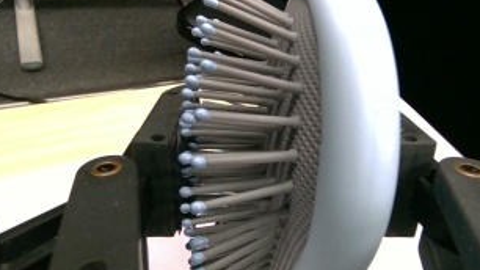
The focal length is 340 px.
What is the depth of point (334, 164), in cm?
6.6
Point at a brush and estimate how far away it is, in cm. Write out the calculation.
Location: (290, 120)
Edge pixels: (181, 135), (399, 135)
Apparent span = 399 - 181 = 218 px
Real span ~ 5.0 cm
Depth = focal length * real span / apparent span = 340 * 5.0 / 218 = 7.8 cm
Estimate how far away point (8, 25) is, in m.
1.31
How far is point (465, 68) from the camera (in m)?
0.75
